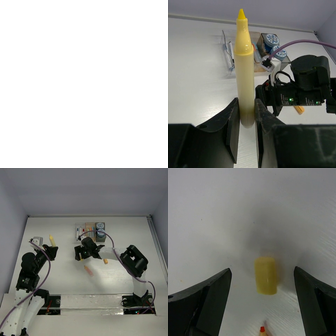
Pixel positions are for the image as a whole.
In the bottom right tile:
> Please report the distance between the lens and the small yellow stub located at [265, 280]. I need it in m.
0.156
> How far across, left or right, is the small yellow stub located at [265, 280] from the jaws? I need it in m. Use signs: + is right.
0.003
